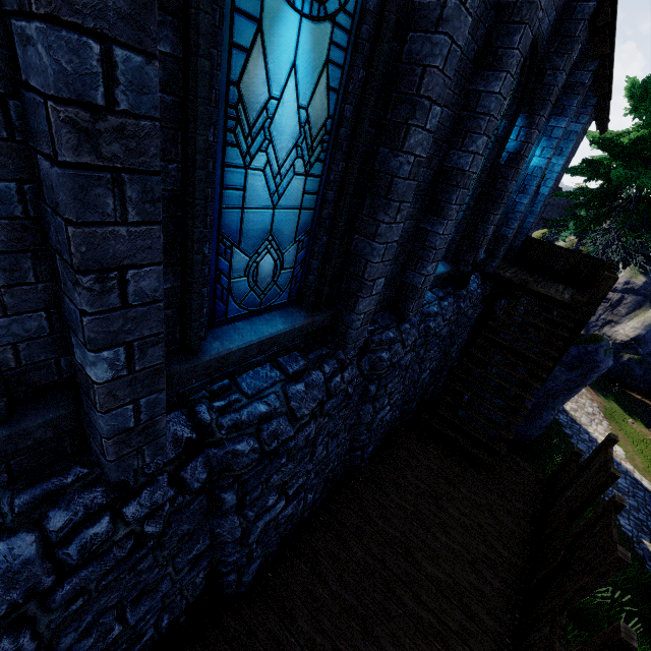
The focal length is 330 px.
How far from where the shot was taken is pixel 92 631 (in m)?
2.69

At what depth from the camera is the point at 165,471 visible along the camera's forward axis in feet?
9.51

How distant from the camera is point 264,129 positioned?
257 cm

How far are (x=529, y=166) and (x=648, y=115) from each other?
20.8 feet

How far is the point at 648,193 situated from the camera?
39.3 feet

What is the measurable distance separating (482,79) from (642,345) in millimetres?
28424

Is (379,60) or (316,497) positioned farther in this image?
(316,497)

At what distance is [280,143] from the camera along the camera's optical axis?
274 cm

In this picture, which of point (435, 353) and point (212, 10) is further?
point (435, 353)

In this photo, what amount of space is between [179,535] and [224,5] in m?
4.21

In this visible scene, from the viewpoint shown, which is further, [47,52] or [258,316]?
[258,316]

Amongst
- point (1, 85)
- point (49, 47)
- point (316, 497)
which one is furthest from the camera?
point (316, 497)

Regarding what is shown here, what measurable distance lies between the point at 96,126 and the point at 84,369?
1.39 metres

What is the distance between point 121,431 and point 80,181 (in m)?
1.64

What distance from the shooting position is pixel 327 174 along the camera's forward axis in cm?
333

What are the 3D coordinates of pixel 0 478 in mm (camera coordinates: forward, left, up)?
(2219, 2215, -1044)

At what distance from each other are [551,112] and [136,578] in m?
11.7

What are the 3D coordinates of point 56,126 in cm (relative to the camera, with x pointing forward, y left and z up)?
(132, 109, 80)

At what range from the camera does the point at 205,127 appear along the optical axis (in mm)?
2045

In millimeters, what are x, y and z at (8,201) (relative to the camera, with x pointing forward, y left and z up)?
(1615, 1572, 613)

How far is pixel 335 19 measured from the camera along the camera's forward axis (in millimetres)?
2580

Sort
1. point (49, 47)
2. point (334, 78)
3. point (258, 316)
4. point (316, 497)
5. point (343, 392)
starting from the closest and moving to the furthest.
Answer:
point (49, 47)
point (334, 78)
point (258, 316)
point (343, 392)
point (316, 497)

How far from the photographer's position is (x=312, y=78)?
8.79ft
